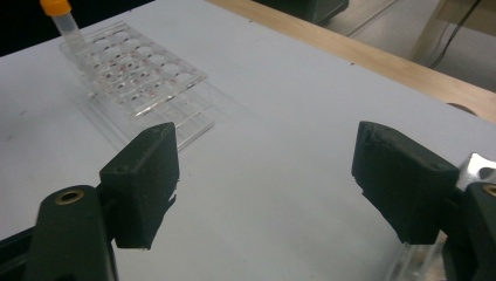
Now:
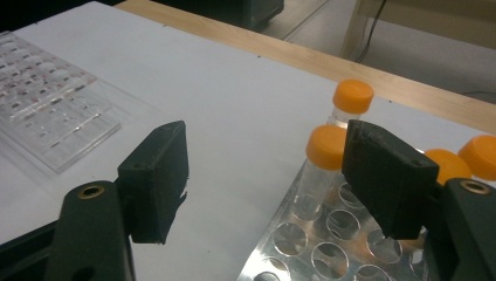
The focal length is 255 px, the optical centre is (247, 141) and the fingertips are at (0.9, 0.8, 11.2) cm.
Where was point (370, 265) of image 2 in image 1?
out of view
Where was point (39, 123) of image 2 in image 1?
[154, 119]
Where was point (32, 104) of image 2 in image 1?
[150, 99]
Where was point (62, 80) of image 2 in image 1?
[173, 75]
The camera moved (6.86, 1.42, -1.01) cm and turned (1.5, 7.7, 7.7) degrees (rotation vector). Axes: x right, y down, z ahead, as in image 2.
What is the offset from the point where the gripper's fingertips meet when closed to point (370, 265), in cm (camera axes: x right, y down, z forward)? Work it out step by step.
In image 1: out of view, so can't triangulate
Depth by eye ≈ 13.8 cm
Right of the camera = (x - centre x) · depth / focal length = (370 - 247) · 13.8 / 255 = 6.7 cm
Down from the camera = (y - centre y) · depth / focal length = (265 - 141) · 13.8 / 255 = 6.7 cm
Offset = (right, down, depth) - fingertips = (6.7, 6.7, 13.8) - (0.9, 0.8, 11.2) = (5.8, 5.9, 2.6) cm
Would closing now pinch that exact spot? no
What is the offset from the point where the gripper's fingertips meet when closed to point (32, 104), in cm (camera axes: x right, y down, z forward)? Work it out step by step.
In image 1: (150, 99)
Lens distortion: small
Corrected for the turn = (150, 99) rotated by (-1.5, -7.7, -7.7) degrees = (104, 120)
Parallax in x = 104 - 32 = 72 px
Pixels from centre = 104 - 247 = -143 px
Depth = (focal length · move right - pixels from centre · move ahead) / parallax = (255 · 6.86 - (-143) · (-1.01)) / 72 = (1749.3 - 144.43) / 72 = 1604.87 / 72 = 22.3 cm
Right of the camera ≈ -19.0 cm
Down from the camera ≈ -3.3 cm
Offset = (right, down, depth) - fingertips = (-19.0, -3.3, 22.3) - (0.9, 0.8, 11.2) = (-19.9, -4.1, 11.1) cm
Would closing now pinch that exact spot? no
